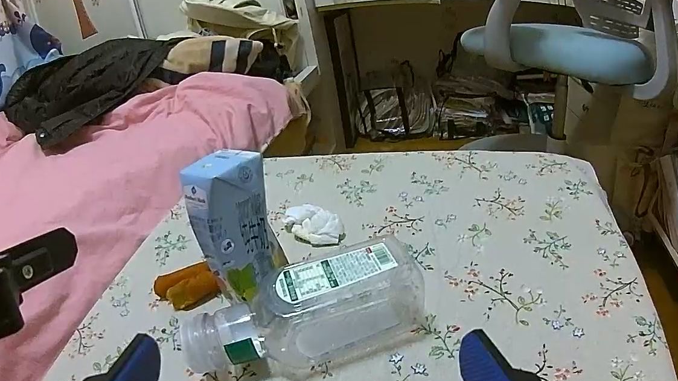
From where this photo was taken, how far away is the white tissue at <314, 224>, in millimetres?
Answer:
351 mm
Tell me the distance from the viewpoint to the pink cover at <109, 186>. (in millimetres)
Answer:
446 mm
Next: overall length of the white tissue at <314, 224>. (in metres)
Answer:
0.06 m
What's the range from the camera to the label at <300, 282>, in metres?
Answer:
0.23 m
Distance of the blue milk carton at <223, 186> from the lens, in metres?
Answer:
0.23 m
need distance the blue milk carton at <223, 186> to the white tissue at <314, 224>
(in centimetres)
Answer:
14 cm
